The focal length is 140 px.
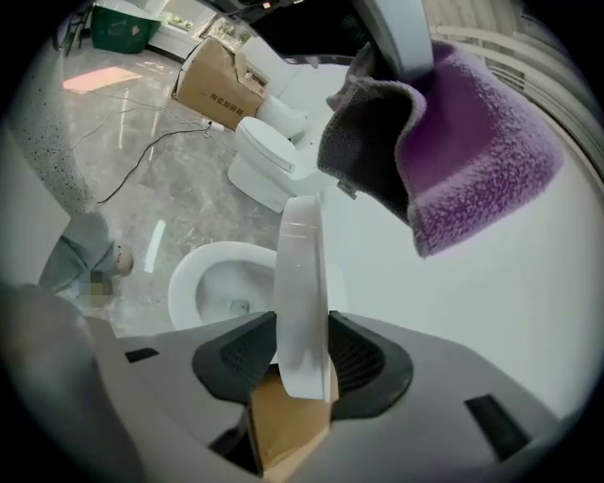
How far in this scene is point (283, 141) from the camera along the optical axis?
3.015ft

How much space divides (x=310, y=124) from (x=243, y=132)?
69.49 inches

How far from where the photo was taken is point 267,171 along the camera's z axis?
2.949ft

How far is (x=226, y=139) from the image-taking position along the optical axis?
1.08m

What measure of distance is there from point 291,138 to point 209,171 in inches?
70.90

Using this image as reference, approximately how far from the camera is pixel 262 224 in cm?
112.4

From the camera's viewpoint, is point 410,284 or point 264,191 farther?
point 264,191

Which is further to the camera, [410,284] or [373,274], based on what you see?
[373,274]

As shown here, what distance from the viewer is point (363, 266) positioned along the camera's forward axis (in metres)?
0.83

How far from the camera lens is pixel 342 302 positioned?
0.64 m

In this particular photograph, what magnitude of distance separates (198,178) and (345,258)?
44.28 inches

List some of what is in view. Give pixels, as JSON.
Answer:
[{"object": "bowl", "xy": [226, 278]}]

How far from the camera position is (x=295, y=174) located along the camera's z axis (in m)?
0.98

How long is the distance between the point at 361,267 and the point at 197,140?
1.53 metres

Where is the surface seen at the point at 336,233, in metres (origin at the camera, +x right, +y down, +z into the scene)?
(0.259, -0.070, 1.033)

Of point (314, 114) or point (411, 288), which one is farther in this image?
point (314, 114)

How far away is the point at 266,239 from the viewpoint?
1.10 metres

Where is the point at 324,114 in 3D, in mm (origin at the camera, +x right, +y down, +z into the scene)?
(346, -1936, 1710)
